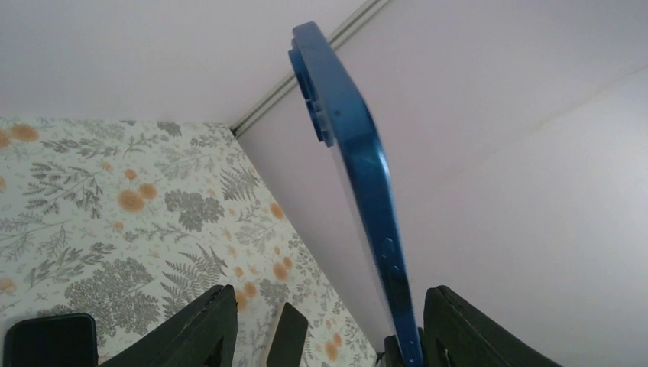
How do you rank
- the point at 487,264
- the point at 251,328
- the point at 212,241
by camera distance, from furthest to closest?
the point at 487,264 → the point at 212,241 → the point at 251,328

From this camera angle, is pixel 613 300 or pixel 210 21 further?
pixel 613 300

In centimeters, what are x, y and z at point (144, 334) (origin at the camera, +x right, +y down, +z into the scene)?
(-23.5, 19.6, 42.4)

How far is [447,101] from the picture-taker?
2.424 ft

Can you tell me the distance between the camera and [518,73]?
0.682 metres

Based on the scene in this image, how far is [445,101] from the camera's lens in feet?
2.426

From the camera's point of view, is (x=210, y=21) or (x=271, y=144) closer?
(x=210, y=21)

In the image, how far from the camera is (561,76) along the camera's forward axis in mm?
656

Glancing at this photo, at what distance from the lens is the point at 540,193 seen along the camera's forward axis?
0.699m

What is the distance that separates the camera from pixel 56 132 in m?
0.486

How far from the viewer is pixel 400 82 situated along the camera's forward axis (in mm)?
768

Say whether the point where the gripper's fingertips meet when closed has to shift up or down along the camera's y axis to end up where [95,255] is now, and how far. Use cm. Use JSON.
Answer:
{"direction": "down", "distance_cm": 6.2}

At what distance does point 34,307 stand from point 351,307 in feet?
2.248

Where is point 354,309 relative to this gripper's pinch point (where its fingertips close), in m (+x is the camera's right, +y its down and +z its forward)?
(0.077, 0.302, 0.783)

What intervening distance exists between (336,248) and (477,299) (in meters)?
0.360

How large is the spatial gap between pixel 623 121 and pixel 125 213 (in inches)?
35.52

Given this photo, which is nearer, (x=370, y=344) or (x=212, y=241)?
(x=212, y=241)

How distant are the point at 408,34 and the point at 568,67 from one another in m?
0.327

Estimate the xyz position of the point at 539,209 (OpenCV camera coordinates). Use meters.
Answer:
(0.461, 0.059, 0.705)

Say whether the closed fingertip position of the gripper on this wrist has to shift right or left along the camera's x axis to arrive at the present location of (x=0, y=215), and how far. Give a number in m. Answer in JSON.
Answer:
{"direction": "left", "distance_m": 0.374}

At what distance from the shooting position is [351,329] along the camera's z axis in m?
0.796

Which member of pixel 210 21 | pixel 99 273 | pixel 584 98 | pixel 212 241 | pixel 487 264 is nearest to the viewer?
pixel 99 273

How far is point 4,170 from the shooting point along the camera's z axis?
0.404m

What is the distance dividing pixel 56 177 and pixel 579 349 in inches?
40.68

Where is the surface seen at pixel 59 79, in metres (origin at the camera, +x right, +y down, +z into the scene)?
(-0.359, -0.140, 0.442)

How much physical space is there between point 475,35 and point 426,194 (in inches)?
14.20

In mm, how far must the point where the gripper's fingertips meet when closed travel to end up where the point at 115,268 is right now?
456
